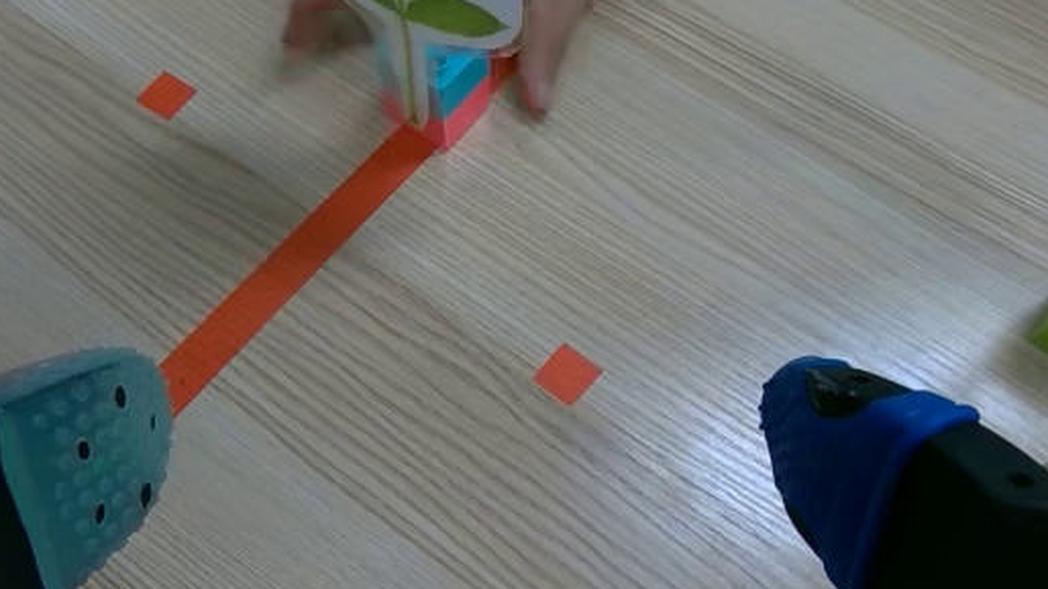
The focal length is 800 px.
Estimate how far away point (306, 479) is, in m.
0.29
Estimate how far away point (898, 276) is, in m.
0.35
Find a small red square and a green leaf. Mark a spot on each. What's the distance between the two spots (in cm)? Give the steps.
Small red square: pixel (565, 378), depth ≈ 31.9 cm
Green leaf: pixel (435, 11), depth ≈ 26.9 cm
Difference across the image ≈ 13.3 cm
Depth difference = 31.9 - 26.9 = 5.0 cm
Straight-line distance = sqrt(difference across the image^2 + depth difference^2) = sqrt(13.3^2 + 5.0^2) = 14.2 cm
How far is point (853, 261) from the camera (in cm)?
35.0
